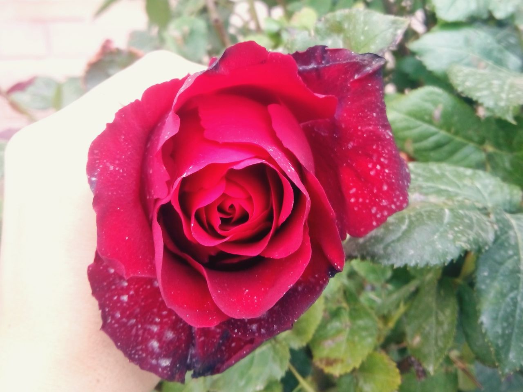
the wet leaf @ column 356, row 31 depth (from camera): 22.4 cm.
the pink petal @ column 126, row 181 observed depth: 16.8 cm.
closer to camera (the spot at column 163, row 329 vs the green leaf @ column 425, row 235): The spot at column 163, row 329.
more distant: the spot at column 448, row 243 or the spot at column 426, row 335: The spot at column 426, row 335.
